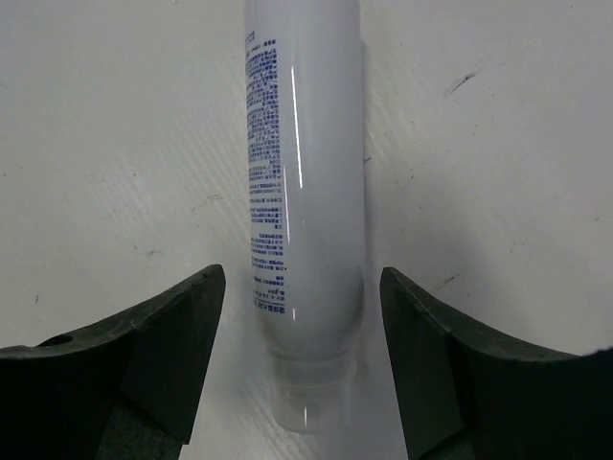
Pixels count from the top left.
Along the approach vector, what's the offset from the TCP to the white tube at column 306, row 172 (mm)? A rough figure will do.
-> 13 mm
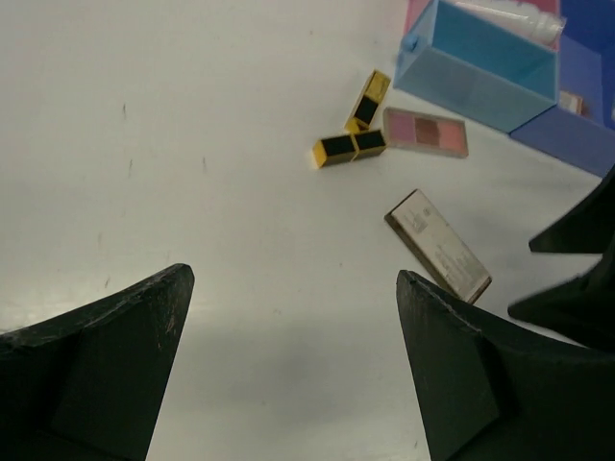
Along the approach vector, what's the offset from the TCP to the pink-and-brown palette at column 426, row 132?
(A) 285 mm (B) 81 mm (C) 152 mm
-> A
